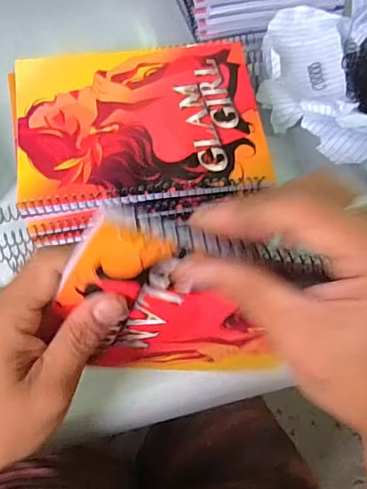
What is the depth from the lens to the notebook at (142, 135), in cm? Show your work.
Opposite edges: (15, 135), (257, 107)
True size parallel to the image plane ≈ 19.8 cm
Size in pixels = √((257 - 15)² + (135 - 107)²) = 244 px
Focal length ≈ 470 px
Depth = focal length · true size / size in pixels = 470 · 19.8 / 244 = 38.1 cm
